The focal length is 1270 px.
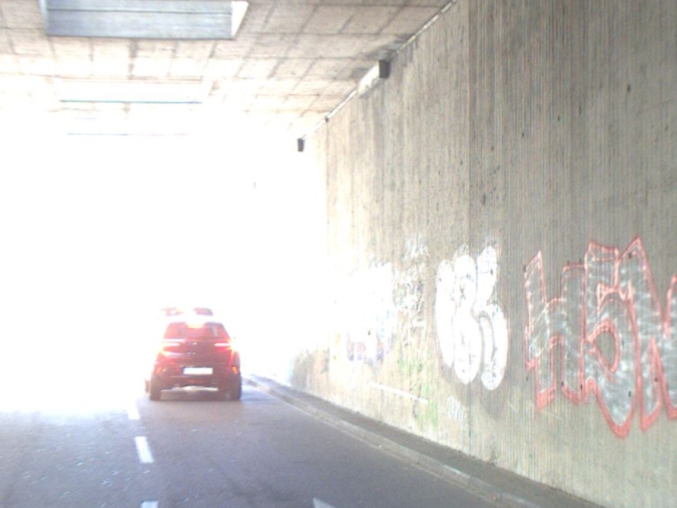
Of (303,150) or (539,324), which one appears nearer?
(539,324)

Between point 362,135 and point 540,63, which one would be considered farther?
point 362,135

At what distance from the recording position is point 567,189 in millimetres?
11011

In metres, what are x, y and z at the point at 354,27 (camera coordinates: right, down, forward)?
(0.19, -2.63, 15.66)

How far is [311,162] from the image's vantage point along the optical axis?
2487cm

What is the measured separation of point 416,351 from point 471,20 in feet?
14.1

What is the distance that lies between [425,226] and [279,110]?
21.2ft

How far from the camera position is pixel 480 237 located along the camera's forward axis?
13.6 metres

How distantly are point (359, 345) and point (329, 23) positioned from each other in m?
6.21

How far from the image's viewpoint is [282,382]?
1136 inches

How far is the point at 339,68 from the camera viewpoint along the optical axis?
59.7 feet

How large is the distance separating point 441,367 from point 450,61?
3.45 metres

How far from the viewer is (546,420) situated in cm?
1144

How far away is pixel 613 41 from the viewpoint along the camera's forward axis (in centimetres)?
1006

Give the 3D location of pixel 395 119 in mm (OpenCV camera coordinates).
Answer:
(792, -1768, 17672)

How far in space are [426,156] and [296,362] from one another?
37.0ft

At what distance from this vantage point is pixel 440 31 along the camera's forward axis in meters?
15.3

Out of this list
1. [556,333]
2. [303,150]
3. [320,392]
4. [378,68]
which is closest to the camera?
[556,333]

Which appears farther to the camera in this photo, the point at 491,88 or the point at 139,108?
the point at 139,108

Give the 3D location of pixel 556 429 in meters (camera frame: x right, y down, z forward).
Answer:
(1.93, 1.48, 11.18)

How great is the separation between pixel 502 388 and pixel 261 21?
5.26 metres

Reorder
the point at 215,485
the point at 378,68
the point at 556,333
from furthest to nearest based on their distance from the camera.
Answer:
the point at 378,68, the point at 215,485, the point at 556,333

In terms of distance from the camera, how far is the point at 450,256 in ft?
48.5
